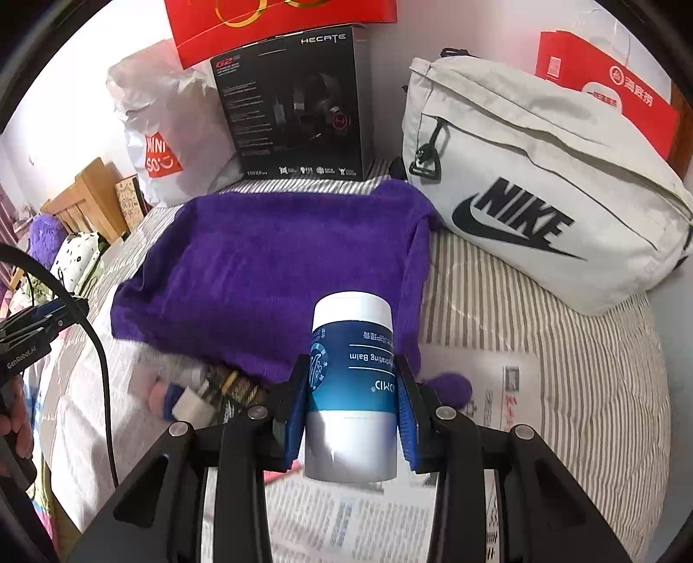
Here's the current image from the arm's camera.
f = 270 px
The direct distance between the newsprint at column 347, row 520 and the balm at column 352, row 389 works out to 5.3 in.
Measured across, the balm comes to 1.3 in.
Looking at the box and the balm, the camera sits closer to the balm.
